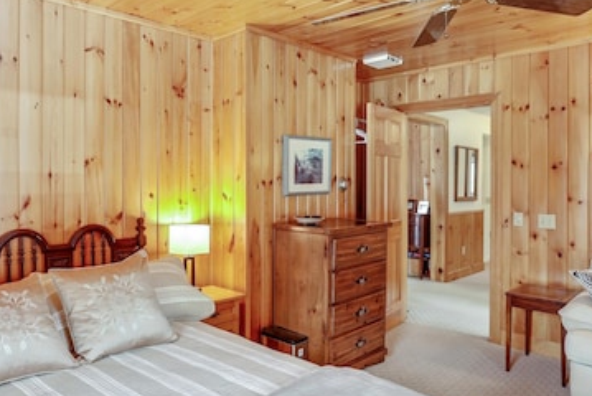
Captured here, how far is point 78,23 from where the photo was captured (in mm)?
2766

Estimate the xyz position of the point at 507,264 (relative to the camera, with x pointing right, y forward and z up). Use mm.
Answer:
(1763, 4488, -568)

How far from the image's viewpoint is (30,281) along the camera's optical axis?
209 centimetres

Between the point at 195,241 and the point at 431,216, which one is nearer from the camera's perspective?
the point at 195,241

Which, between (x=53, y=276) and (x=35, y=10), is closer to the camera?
(x=53, y=276)

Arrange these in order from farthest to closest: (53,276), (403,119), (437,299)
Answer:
1. (437,299)
2. (403,119)
3. (53,276)

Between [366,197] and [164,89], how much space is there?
2296 mm

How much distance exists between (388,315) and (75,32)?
3.69 metres

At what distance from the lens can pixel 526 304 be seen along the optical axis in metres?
3.85

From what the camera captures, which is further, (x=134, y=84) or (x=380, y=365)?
(x=380, y=365)

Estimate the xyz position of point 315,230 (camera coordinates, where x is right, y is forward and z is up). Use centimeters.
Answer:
(11, 336, -22)

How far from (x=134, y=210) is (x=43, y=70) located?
104 centimetres

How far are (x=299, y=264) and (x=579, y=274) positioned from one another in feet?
5.77

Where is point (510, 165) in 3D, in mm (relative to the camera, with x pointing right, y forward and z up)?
(1783, 4448, 281)

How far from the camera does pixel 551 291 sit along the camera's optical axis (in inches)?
159

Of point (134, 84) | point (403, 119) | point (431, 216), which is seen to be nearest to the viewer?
point (134, 84)

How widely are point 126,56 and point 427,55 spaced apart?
2612 mm

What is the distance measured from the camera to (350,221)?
3925mm

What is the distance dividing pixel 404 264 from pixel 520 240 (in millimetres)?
1128

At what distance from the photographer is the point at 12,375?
170 centimetres

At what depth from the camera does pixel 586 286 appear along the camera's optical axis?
10.9ft

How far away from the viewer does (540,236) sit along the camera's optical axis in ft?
14.2

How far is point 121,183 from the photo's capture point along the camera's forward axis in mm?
3007
